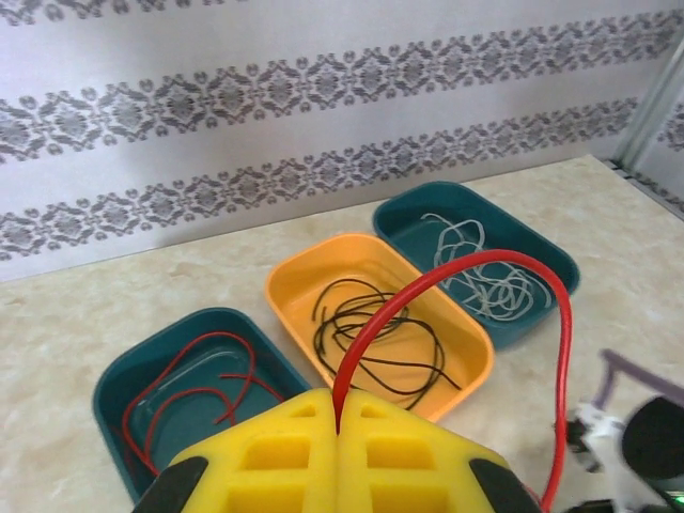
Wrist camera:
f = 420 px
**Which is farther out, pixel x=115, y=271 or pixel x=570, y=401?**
Pixel x=115, y=271.

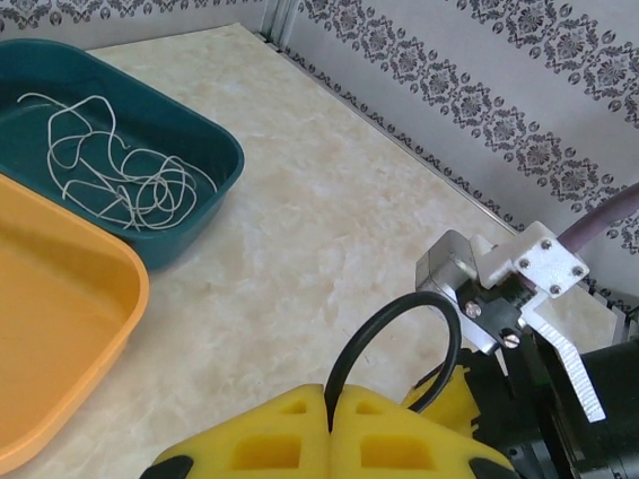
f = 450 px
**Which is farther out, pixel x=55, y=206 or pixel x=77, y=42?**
Pixel x=77, y=42.

